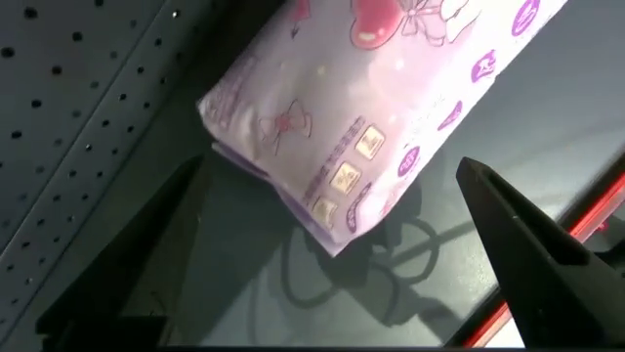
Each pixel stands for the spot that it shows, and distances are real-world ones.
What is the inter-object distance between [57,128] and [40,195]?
6.4cm

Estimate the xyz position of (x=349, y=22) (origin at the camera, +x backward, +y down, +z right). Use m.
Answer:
(-0.129, -0.064, 0.014)

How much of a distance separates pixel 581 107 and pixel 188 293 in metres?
0.32

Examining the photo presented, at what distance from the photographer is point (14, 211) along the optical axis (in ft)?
0.83

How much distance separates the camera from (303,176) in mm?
142

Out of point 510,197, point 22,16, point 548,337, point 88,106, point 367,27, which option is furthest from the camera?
point 88,106

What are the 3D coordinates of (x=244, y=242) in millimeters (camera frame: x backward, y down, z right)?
(-266, 49, -57)

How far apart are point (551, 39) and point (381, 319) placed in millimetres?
215

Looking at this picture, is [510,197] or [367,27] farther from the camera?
[367,27]

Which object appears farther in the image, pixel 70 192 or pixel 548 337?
pixel 70 192

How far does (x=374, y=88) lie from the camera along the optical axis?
5.10 inches

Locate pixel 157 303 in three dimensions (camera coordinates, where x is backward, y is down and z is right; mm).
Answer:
(-83, 31, -41)

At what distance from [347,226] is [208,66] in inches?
8.30

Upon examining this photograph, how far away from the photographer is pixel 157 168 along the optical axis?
294 millimetres

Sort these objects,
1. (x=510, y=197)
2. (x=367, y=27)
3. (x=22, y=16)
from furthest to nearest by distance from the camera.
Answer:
1. (x=22, y=16)
2. (x=367, y=27)
3. (x=510, y=197)

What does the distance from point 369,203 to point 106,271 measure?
4.46 inches

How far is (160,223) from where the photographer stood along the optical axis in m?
0.09

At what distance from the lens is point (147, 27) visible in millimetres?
241

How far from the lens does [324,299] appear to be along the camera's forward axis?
242 mm

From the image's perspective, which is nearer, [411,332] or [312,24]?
[312,24]

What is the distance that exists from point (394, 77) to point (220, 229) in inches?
7.86

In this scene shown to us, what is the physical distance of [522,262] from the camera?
90mm

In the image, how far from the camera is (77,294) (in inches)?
2.75
